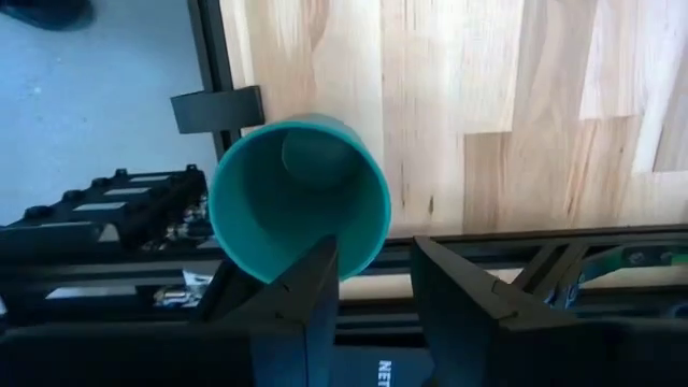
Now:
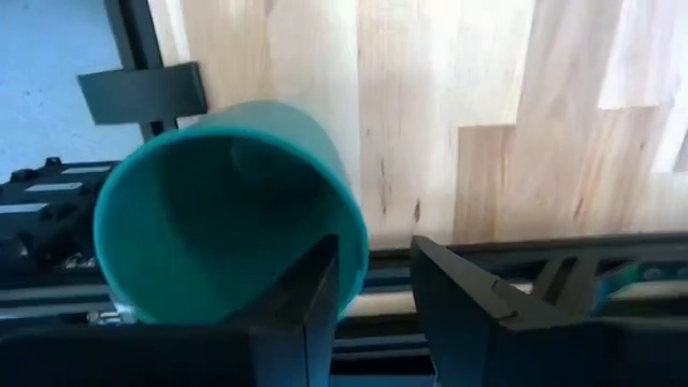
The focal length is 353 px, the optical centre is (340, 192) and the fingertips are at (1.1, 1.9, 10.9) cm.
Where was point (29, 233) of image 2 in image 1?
[117, 223]
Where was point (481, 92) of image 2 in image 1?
[481, 105]
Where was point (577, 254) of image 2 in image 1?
[569, 241]
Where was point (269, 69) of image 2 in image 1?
[314, 91]
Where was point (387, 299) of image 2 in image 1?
[404, 282]
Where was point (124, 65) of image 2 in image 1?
[205, 88]
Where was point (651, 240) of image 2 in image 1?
[638, 231]
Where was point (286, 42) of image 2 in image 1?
[327, 70]
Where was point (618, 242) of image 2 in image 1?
[607, 232]
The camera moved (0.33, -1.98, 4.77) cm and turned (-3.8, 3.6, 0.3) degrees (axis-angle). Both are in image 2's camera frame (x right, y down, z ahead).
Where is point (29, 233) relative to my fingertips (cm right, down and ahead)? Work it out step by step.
In image 1: (117, 223)
Lens distortion: small
Without the rotation = (117, 223) rotated by (3.8, -3.6, -0.3) degrees = (86, 202)
Disparity in x = 86 - 29 = 57 px
Pixels from centre = 86 - 340 = -254 px
Depth = (focal length * move right - pixels from centre * move ahead) / disparity = (353 * 0.33 - (-254) * 4.77) / 57 = (116.49 - (-1211.58)) / 57 = 1328.07 / 57 = 23.3 cm
Right of the camera ≈ -20.9 cm
Down from the camera ≈ 2.8 cm
From the fingertips = (right, down, depth) - fingertips = (-20.9, 2.8, 23.3) - (1.1, 1.9, 10.9) = (-22.0, 0.9, 12.4) cm
Would closing now pinch that exact spot? no
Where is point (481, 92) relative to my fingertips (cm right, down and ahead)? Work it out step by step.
In image 1: (481, 105)
Lens distortion: small
Without the rotation = (481, 105) rotated by (3.8, -3.6, -0.3) degrees = (458, 81)
Disparity in x = 458 - 481 = -23 px
Pixels from centre = 458 - 340 = 118 px
Depth = (focal length * move right - pixels from centre * move ahead) / disparity = (353 * 0.33 - 118 * 4.77) / (-23) = (116.49 - 562.86) / (-23) = -446.37 / (-23) = 19.4 cm
Right of the camera = (x - centre x) * depth / focal length = (481 - 340) * 19.4 / 353 = 7.7 cm
Down from the camera = (y - centre y) * depth / focal length = (92 - 192) * 19.4 / 353 = -5.5 cm
From the fingertips = (right, down, depth) - fingertips = (7.7, -5.5, 19.4) - (1.1, 1.9, 10.9) = (6.6, -7.4, 8.5) cm
Would closing now pinch that exact spot? no
